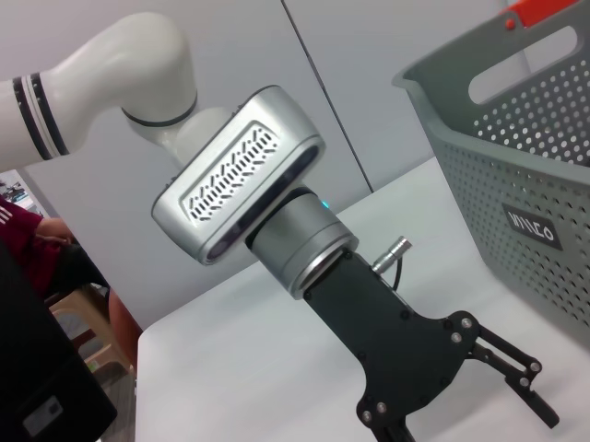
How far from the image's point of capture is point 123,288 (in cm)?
78.7

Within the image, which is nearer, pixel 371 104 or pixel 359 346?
pixel 359 346

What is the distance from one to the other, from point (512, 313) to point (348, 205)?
0.404 m

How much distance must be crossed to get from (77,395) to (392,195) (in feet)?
1.673

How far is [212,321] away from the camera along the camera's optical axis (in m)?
0.684

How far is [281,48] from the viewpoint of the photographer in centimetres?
72.4

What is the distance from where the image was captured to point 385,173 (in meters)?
0.820

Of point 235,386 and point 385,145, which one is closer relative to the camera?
point 235,386

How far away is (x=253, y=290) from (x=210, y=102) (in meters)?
0.250

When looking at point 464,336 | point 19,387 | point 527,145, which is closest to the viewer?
point 464,336

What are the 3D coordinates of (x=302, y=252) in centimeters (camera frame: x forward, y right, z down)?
(33.3, 0.1, 1.7)

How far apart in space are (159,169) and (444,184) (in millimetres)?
373

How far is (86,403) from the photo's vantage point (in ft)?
2.569

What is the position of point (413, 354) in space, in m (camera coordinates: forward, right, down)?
(0.319, 0.064, 0.074)

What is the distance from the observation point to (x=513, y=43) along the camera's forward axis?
0.497m

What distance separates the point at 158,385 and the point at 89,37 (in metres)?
0.414

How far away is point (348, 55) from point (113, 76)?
440 millimetres

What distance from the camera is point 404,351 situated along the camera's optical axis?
1.050 ft

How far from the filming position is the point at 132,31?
14.46 inches

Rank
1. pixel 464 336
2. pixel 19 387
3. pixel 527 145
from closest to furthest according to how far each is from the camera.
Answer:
pixel 464 336 → pixel 527 145 → pixel 19 387

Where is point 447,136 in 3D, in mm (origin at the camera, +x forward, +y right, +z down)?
(390, 102, -61)

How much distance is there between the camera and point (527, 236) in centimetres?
36.1
